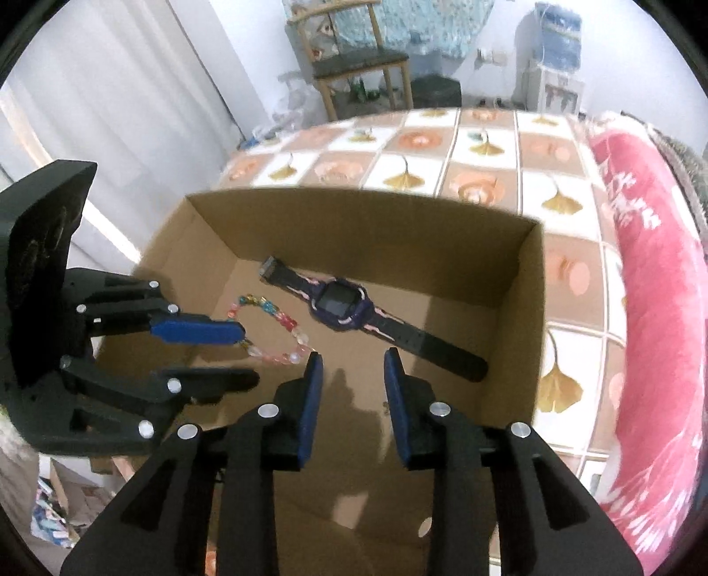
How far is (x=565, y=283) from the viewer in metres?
0.190

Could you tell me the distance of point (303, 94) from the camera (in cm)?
126.3

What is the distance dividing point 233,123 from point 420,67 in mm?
1154

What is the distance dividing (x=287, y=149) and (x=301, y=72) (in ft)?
4.929

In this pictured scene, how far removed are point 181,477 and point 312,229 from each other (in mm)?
195

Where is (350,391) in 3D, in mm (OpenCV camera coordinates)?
(-1, 80, 212)

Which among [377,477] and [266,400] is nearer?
[377,477]

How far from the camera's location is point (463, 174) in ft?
0.970

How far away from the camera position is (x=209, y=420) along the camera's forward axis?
0.226 m

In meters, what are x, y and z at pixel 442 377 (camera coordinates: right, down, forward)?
(0.072, 0.067, 0.199)

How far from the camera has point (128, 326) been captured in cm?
12.1

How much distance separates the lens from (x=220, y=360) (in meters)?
0.252

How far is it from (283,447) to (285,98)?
172.6cm

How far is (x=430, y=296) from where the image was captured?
0.233 metres

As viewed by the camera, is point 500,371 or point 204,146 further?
point 204,146

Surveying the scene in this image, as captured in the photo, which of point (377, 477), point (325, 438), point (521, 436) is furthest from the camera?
point (325, 438)

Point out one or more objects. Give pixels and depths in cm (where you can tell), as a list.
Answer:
- purple watch (341, 301): 23.7 cm
- open cardboard box (363, 231): 19.4 cm
- water dispenser (556, 53)
- tiled flower-pattern cloth (443, 155): 32.2 cm
- coloured bead bracelet (275, 324)
- pink blanket (655, 284)

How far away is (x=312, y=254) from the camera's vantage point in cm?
24.9
